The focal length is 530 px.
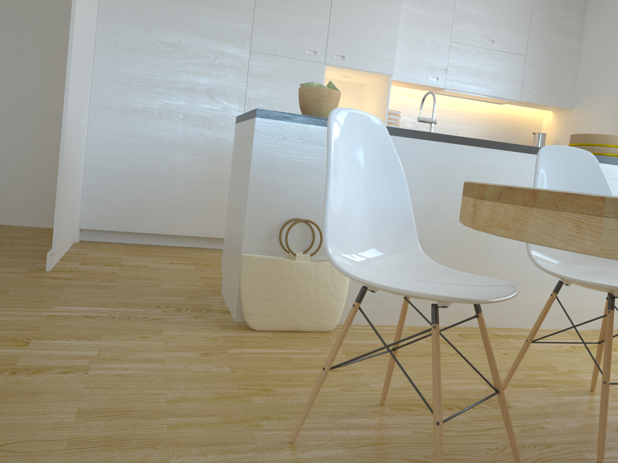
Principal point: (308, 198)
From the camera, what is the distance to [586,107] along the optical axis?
16.4ft

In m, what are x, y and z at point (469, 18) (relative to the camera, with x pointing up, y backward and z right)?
(1.61, -4.79, 1.44)

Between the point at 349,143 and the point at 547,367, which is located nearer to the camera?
the point at 349,143

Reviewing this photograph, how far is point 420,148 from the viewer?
2.56m

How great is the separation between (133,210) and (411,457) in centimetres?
305

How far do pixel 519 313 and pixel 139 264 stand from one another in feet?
7.35

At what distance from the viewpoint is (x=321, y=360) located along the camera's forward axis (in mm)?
2021

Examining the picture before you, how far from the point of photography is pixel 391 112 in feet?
15.7

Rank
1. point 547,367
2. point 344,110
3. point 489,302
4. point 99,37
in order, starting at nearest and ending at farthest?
point 489,302 → point 344,110 → point 547,367 → point 99,37

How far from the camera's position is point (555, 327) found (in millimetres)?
2870

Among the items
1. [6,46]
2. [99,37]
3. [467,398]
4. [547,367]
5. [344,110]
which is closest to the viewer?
[344,110]

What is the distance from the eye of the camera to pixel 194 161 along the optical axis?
13.2 ft

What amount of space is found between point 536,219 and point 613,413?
1572mm

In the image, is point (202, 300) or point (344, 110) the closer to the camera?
point (344, 110)

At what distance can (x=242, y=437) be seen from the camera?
1.39 meters

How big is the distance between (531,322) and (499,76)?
2.81m

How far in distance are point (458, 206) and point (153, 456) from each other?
185cm

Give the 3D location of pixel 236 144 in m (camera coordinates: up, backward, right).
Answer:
(0.28, -2.78, -0.38)

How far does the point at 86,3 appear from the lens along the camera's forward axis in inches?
127

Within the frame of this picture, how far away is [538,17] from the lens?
16.3ft

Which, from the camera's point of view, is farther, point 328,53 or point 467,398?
point 328,53

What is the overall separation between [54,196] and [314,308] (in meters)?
2.95

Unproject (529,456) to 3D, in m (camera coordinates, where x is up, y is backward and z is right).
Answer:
(-0.71, -1.46, 0.60)
